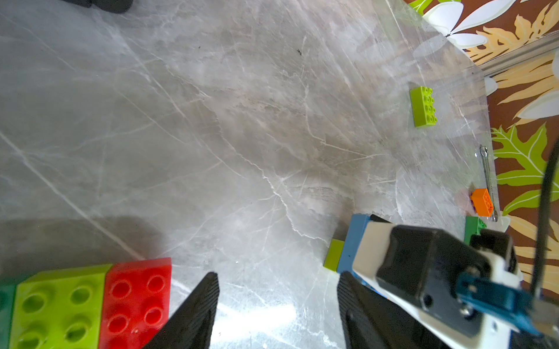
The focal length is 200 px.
From the lens, the spot at (186, 209) is about 16.2 cm away.
In the real scene, the spot at (100, 225) and the spot at (186, 209) are separated by 5.4 cm, point to point.
The picture puts the spot at (118, 147) at a depth of 14.3 cm.
